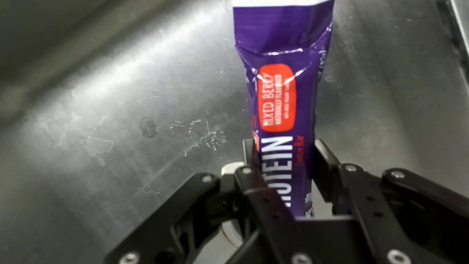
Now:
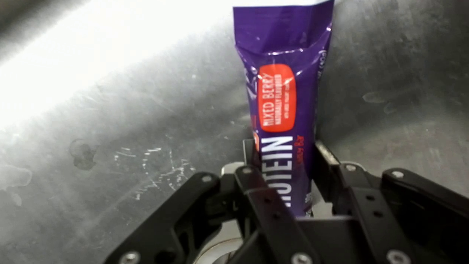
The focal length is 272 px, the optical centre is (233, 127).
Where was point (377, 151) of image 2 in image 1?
[337, 112]
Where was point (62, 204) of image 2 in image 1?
[133, 163]
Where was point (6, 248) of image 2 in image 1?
[93, 198]
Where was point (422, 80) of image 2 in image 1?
[359, 67]
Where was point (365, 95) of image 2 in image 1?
[327, 77]
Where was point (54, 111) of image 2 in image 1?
[131, 99]
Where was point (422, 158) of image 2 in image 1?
[364, 114]
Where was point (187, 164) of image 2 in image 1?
[218, 129]
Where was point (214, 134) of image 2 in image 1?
[235, 108]
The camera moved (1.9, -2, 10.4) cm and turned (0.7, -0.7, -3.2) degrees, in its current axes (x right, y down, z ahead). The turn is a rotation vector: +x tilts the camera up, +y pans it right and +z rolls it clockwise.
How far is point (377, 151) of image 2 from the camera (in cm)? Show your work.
In image 1: (337, 112)
Lens distortion: small
Corrected for the turn = (337, 112) rotated by (-0.7, 0.7, 3.2) degrees = (341, 121)
Parallax in x = 341 − 377 = -36 px
Pixels from centre = 341 − 233 = 108 px
Depth = (focal length × move right − pixels from centre × move ahead) ÷ parallax = (272 × 1.9 − 108 × 10.4) ÷ (-36) = (516.8 − 1123.2) ÷ (-36) = -606.4 ÷ (-36) = 16.8 cm
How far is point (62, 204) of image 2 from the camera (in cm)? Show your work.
In image 1: (133, 163)
Lens distortion: small
Corrected for the turn = (133, 163) rotated by (-0.7, 0.7, 3.2) degrees = (135, 161)
Parallax in x = 135 − 62 = 73 px
Pixels from centre = 135 − 233 = -98 px
Depth = (focal length × move right − pixels from centre × move ahead) ÷ parallax = (272 × 1.9 − (-98) × 10.4) ÷ 73 = (516.8 − (-1019.2)) ÷ 73 = 1536 ÷ 73 = 21.0 cm
